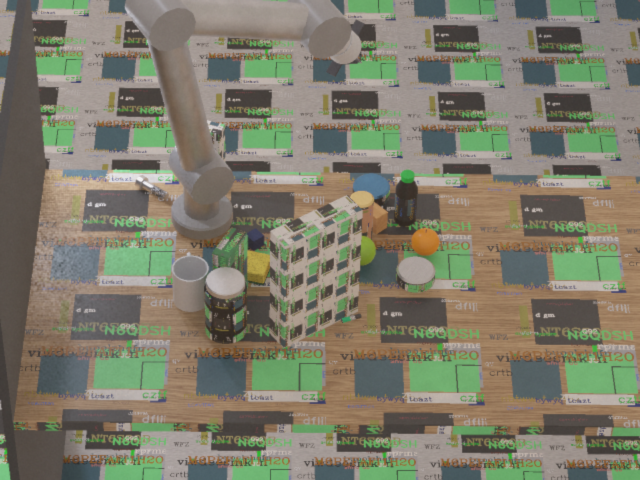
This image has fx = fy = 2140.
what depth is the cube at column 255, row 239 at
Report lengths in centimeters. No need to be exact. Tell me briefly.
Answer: 474 centimetres from the camera.
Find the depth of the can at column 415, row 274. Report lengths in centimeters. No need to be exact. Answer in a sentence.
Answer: I'd say 467 centimetres.
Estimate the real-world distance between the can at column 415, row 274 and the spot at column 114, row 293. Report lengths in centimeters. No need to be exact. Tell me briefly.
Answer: ~66 centimetres
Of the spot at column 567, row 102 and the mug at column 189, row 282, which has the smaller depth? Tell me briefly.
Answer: The mug at column 189, row 282.
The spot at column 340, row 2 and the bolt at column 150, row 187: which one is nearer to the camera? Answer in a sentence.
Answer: The closer one is the bolt at column 150, row 187.
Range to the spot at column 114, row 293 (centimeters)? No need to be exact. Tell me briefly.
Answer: 466 centimetres.
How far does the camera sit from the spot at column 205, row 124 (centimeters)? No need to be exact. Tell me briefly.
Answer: About 460 centimetres from the camera.
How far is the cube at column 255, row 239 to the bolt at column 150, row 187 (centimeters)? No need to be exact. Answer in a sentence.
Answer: It comes to 30 centimetres.
